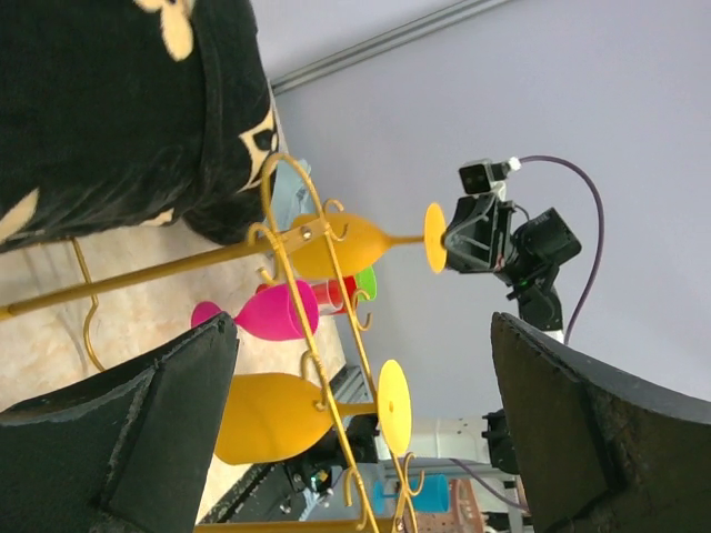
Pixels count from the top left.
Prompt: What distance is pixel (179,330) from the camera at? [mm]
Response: 602 mm

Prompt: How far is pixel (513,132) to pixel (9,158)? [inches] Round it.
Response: 35 in

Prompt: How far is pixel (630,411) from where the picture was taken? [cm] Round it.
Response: 7 cm

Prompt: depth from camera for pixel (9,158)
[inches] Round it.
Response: 11 in

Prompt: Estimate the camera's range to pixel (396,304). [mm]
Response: 1074 mm

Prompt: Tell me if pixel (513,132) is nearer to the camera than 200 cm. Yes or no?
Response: yes

